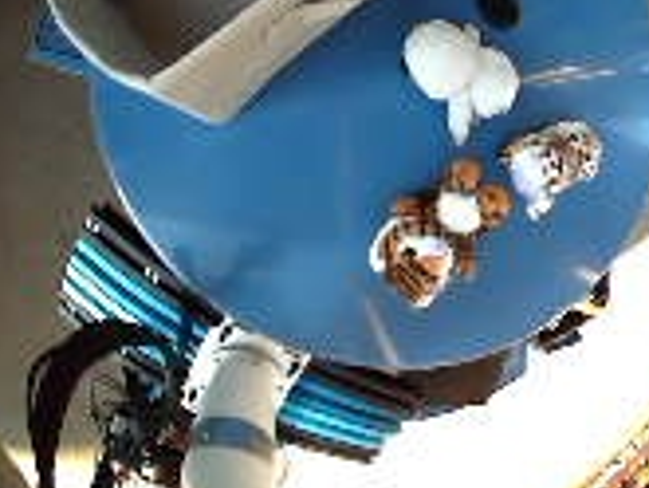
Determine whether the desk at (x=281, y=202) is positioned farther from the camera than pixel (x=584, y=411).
no
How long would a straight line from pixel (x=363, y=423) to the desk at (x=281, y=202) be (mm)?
roughly 398 millimetres
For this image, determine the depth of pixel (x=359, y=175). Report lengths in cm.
Around 33.4 centimetres.
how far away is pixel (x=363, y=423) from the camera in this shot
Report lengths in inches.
Pixel (x=363, y=423) sits about 19.1 inches away.
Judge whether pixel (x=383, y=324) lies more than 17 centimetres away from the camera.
yes
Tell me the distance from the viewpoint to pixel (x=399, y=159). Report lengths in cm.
About 33.2 centimetres from the camera.
